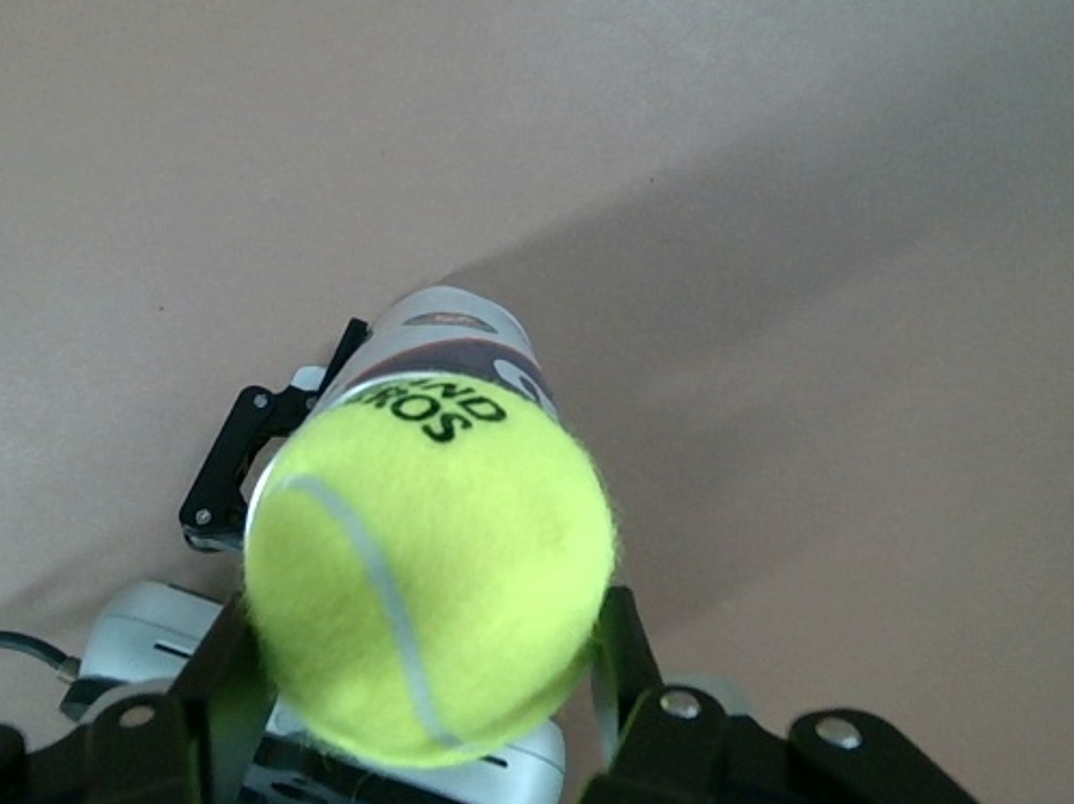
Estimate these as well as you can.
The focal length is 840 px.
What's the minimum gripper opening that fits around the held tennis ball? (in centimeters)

6.1 cm

